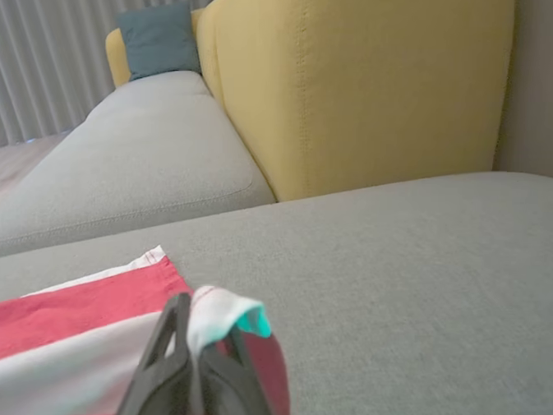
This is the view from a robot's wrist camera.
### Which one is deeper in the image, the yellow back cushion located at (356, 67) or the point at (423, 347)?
The yellow back cushion located at (356, 67).

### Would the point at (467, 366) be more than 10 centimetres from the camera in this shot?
Yes.

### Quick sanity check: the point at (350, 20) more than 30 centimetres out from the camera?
Yes.

